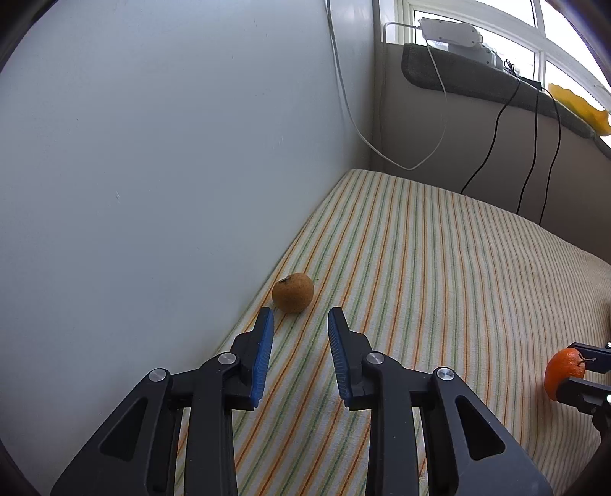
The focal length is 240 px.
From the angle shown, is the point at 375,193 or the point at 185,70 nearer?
the point at 185,70

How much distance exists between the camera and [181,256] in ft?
0.310

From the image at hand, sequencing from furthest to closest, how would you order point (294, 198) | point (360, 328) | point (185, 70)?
point (294, 198) > point (360, 328) > point (185, 70)

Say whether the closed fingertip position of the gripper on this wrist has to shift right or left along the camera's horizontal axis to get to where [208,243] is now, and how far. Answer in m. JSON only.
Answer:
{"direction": "left", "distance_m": 0.045}

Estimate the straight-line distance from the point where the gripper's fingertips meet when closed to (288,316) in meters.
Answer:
0.018

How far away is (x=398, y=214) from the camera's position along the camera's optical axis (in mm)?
212

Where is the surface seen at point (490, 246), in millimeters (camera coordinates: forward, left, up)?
(171, -181, 7)

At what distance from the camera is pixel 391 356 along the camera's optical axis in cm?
11.9

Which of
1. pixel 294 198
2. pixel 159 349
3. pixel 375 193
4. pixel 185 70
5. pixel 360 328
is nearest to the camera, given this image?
pixel 185 70

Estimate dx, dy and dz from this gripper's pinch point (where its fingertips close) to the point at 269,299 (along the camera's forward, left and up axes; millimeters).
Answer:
(27, 21, 3)

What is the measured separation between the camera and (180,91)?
2.54 inches

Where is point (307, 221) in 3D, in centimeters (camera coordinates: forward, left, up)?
(21.4, -0.6, 3.0)

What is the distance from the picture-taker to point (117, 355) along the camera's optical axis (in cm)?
6.7

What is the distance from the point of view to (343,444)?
86mm

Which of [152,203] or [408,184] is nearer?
[152,203]

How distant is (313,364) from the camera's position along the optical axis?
12.1 centimetres

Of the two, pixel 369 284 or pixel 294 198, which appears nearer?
pixel 369 284

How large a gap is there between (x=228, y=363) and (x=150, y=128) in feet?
0.284

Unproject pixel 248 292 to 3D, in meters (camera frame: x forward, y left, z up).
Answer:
(0.155, 0.035, -0.026)

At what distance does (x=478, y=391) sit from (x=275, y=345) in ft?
0.429

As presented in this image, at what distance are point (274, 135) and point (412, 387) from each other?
14.5 cm

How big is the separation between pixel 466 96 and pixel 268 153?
1.227ft

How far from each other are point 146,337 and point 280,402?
0.074 metres

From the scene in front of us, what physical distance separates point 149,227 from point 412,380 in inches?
4.28

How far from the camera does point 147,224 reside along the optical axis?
73 millimetres

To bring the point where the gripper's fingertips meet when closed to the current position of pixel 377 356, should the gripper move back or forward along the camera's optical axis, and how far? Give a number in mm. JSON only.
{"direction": "back", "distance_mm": 55}

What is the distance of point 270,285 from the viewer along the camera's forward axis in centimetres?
16.5
